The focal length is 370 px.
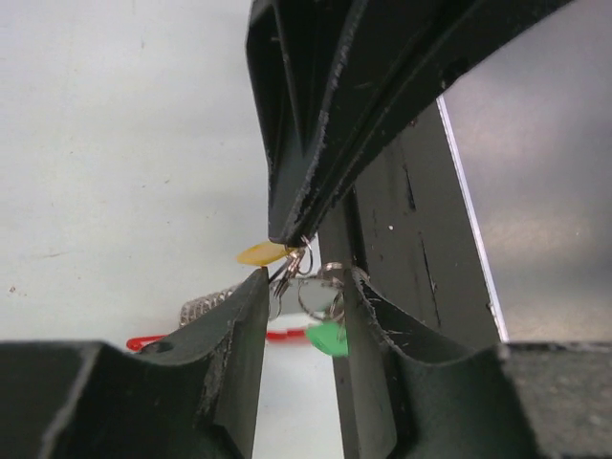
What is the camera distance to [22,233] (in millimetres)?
299

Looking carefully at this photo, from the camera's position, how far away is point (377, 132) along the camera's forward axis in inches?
4.35

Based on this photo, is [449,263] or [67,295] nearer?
[67,295]

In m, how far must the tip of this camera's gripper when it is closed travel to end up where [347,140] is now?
0.060

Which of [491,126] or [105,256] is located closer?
[105,256]

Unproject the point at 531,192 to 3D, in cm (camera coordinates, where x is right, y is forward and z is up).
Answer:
(24.8, 41.5, 4.5)

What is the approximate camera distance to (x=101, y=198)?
322 mm

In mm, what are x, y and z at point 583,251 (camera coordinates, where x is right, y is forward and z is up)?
(297, 400, -21)

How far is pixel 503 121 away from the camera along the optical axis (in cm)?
44.6

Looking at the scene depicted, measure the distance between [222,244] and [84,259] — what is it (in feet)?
0.363

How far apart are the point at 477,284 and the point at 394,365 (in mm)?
332

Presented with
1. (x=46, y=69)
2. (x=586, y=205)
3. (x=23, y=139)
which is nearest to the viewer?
(x=23, y=139)

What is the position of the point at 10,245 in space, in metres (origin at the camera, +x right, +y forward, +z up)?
(-0.238, 0.295, -0.010)

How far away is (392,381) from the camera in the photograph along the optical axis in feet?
0.212

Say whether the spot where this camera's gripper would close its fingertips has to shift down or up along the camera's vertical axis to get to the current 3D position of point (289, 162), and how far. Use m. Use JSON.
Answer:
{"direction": "up", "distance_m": 0.042}

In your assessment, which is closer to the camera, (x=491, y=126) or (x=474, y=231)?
(x=474, y=231)

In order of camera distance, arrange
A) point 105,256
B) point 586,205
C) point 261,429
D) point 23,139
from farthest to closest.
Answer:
point 586,205
point 23,139
point 105,256
point 261,429

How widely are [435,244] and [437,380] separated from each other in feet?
1.108

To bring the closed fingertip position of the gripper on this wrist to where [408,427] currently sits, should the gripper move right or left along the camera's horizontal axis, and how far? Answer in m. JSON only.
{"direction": "right", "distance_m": 0.019}

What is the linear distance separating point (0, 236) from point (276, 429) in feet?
0.875

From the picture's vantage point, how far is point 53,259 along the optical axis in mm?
297

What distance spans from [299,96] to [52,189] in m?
0.296

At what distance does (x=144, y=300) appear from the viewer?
0.300 m

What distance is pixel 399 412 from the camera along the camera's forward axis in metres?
0.061

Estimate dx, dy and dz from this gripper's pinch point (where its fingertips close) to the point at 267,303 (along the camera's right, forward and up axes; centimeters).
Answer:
(-1.4, -1.1, -0.9)

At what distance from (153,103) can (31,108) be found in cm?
10.6

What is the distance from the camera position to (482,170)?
1.356 ft
